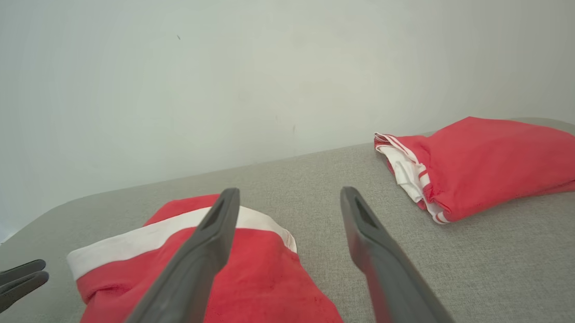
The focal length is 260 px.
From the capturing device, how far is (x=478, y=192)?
0.21 m

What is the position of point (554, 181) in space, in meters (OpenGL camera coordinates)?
(0.241, -0.018, -0.211)

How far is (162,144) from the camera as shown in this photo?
64.4cm

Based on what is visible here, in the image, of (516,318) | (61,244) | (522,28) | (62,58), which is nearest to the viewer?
(516,318)

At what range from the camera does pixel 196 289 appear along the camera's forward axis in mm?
67

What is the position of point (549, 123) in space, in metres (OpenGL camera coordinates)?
(0.403, 0.059, -0.362)

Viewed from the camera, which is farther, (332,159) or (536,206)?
(332,159)

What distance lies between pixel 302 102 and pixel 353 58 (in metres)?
0.13

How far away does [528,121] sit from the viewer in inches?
15.19

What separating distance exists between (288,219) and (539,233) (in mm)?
226

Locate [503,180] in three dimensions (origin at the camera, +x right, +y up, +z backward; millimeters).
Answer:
(193, -17, -215)

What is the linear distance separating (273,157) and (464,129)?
0.40m

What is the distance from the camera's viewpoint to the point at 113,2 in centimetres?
51.4

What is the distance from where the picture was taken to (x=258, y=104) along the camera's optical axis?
565 millimetres

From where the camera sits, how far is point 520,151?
0.24m

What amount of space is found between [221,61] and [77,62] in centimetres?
34.2

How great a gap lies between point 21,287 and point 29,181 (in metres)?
0.81

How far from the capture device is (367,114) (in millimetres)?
541

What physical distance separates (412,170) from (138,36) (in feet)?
1.91

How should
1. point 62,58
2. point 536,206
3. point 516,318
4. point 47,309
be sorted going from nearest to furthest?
point 516,318
point 536,206
point 47,309
point 62,58

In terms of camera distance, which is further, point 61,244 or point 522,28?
point 522,28

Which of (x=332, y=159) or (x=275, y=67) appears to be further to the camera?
(x=275, y=67)

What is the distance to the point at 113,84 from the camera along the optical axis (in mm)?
592
